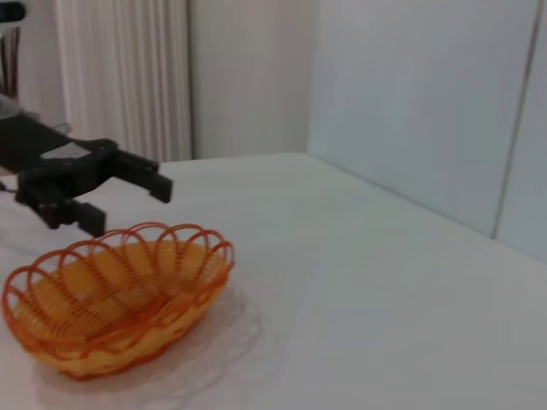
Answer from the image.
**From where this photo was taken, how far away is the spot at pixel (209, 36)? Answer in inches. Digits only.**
63.8

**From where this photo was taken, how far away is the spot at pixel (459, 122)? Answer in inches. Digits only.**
22.8

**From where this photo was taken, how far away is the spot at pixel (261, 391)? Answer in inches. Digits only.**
12.2

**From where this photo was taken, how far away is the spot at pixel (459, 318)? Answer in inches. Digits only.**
15.8

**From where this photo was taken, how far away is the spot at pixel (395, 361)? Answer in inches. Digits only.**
13.5

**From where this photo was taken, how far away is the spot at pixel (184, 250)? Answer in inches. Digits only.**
15.9

